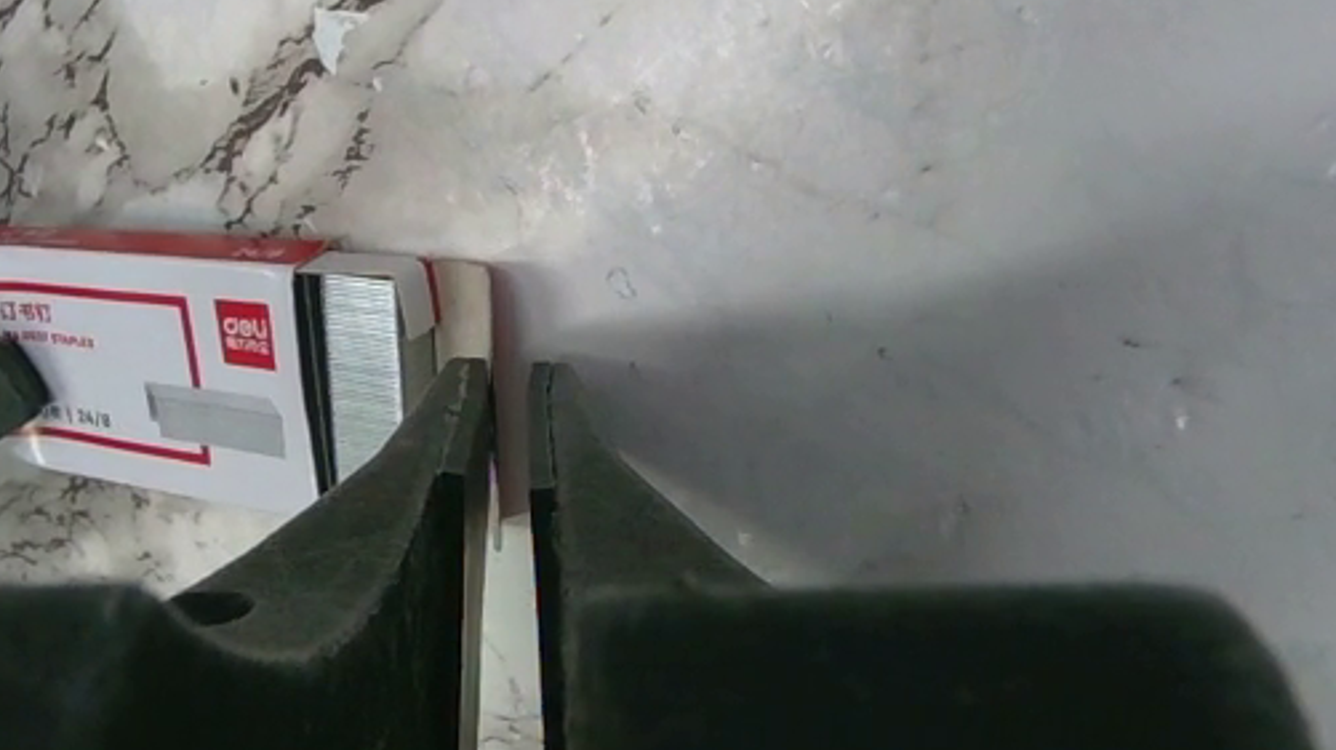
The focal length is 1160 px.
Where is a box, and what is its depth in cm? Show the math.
Position in the image: (233, 353)
Edges: (201, 497), (223, 236)
Size in the image = sqrt((223 - 201)^2 + (497 - 236)^2) = 262 px
Real size ≈ 4.1 cm
Distance from the camera = focal length * real size / size in the image = 1160 * 4.1 / 262 = 18.2 cm
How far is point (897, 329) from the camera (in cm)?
12.7
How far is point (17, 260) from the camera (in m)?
0.182
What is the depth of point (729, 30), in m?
0.131
